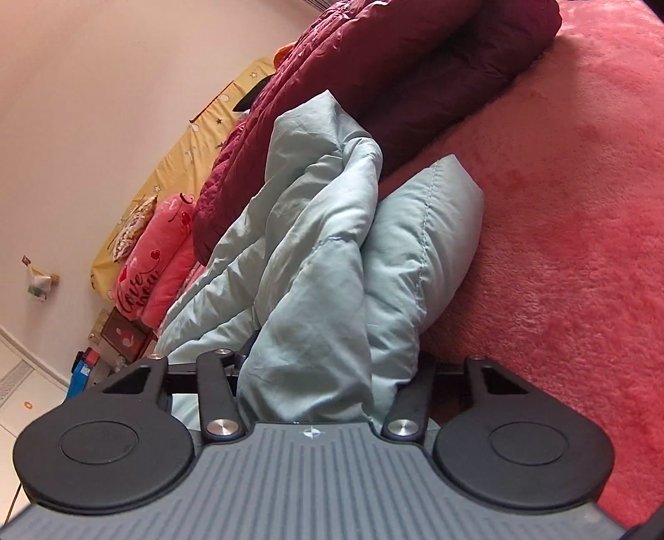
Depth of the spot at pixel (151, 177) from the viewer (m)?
about 1.59 m
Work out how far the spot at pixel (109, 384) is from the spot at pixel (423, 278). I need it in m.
about 0.10 m
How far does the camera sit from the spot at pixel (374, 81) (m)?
about 0.17 m
